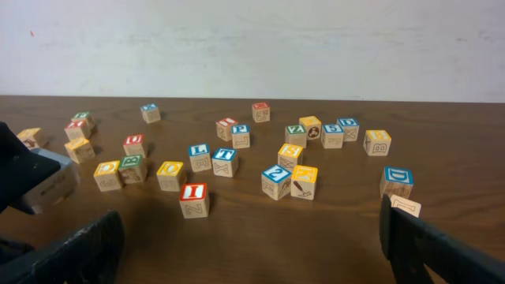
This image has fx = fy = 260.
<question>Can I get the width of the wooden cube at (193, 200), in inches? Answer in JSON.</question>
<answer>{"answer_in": 1.4}</answer>
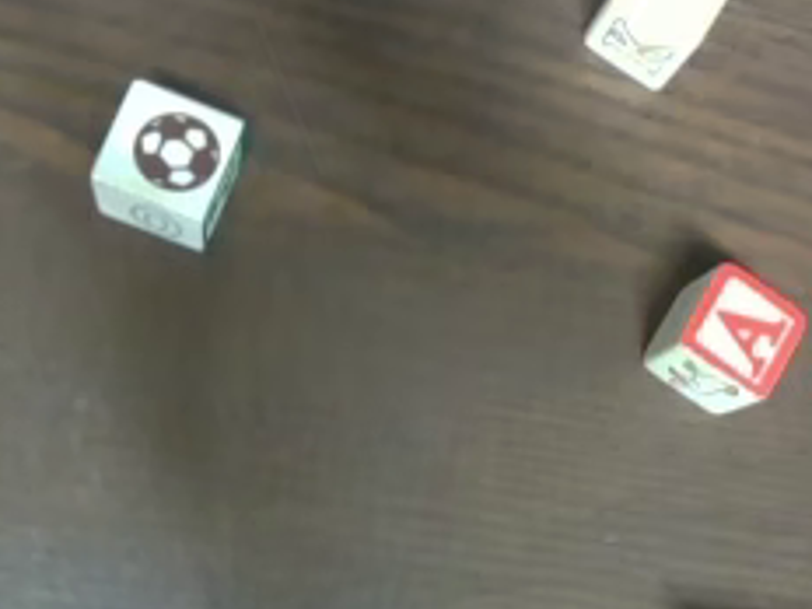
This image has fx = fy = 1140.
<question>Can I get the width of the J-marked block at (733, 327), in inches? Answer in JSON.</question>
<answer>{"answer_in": 1.4}</answer>
